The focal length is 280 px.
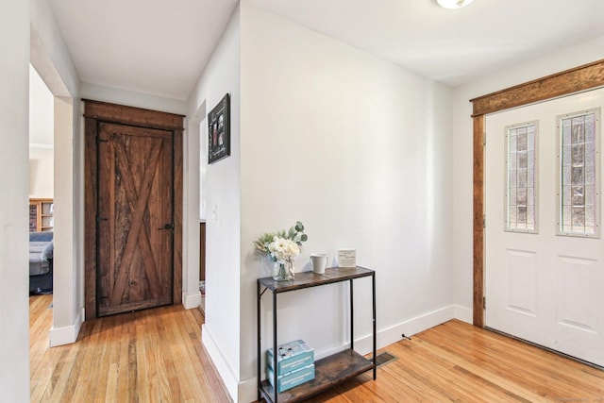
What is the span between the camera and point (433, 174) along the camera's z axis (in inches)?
115

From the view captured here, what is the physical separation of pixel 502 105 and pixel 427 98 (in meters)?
0.67

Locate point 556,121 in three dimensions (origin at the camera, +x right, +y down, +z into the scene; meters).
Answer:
(2.14, -0.68, 2.37)

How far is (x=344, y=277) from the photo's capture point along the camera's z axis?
1900 millimetres

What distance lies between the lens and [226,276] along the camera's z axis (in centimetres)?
202

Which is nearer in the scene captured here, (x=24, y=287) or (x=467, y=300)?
(x=24, y=287)

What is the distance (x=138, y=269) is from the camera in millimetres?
3291

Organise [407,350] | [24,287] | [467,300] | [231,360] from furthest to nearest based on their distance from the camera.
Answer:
[467,300]
[407,350]
[231,360]
[24,287]

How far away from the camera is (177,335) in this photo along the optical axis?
8.76 ft

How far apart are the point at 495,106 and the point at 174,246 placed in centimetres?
383

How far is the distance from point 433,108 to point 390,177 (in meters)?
1.01

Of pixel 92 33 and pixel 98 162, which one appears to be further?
pixel 98 162

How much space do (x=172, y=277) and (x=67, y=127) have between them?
6.27 ft

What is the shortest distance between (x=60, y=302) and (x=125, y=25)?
2379mm

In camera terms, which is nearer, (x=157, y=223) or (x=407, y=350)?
(x=407, y=350)

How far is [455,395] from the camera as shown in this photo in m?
1.84

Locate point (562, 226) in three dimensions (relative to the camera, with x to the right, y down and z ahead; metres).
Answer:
(2.17, 0.20, 2.35)

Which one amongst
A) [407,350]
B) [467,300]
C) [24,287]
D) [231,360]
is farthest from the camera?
[467,300]

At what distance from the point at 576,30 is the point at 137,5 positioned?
122 inches

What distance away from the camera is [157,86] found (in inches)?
120

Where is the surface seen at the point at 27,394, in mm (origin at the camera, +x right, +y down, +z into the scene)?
(-1366, 959, 1401)

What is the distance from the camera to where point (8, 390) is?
1.17 meters

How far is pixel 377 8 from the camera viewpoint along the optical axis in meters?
1.83
